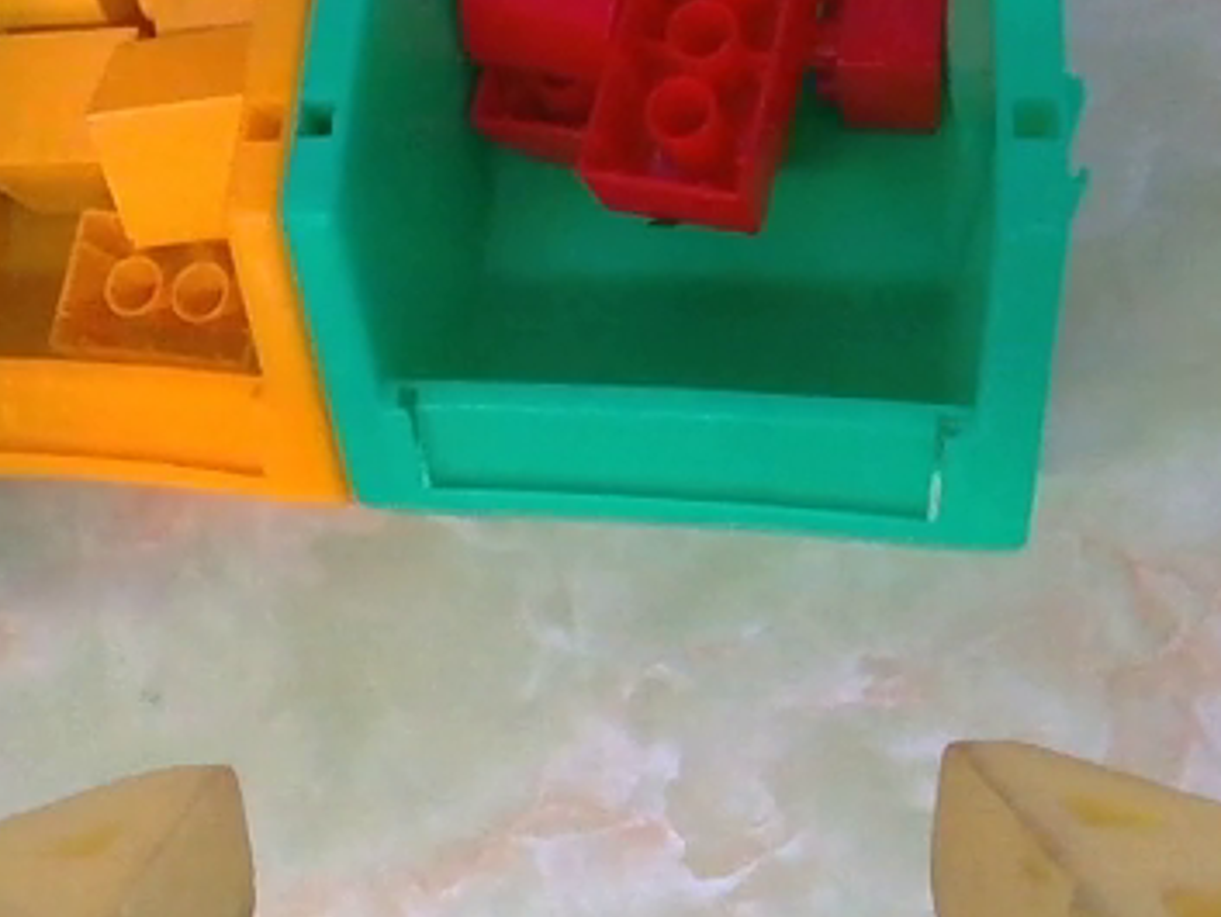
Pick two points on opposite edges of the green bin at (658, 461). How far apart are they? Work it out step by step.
True span ≈ 11.9 cm
Edge pixels: (319, 1), (1060, 1)
Span in the image = 1060 - 319 = 741 px
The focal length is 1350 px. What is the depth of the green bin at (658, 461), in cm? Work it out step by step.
Depth = focal length × true span / span in the image = 1350 × 11.9 / 741 = 21.7 cm
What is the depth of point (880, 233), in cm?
27.3
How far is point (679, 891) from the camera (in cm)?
24.9
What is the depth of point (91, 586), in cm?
29.6
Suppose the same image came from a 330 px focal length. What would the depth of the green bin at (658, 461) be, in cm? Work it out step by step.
Depth = focal length × true span / span in the image = 330 × 11.9 / 741 = 5.3 cm
